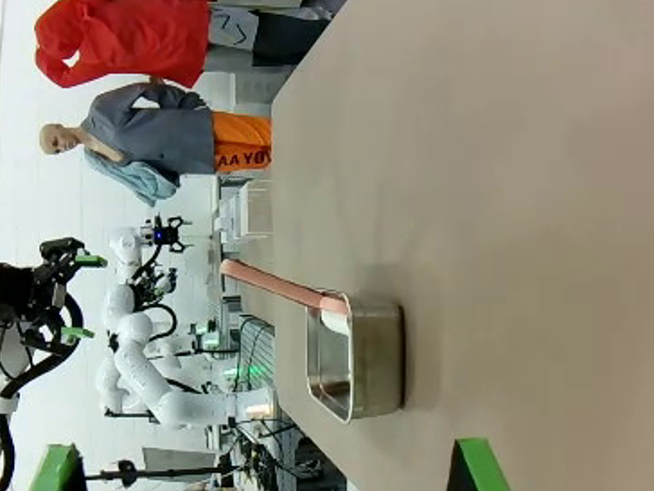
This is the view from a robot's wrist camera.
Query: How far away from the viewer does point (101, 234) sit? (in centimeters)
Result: 422.2 cm
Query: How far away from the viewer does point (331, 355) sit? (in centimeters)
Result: 76.1 cm
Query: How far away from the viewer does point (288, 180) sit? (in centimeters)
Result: 110.6 cm
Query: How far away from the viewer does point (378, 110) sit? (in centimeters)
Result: 68.2 cm
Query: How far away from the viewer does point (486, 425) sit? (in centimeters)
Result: 45.7 cm
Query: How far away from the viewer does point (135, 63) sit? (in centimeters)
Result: 318.3 cm
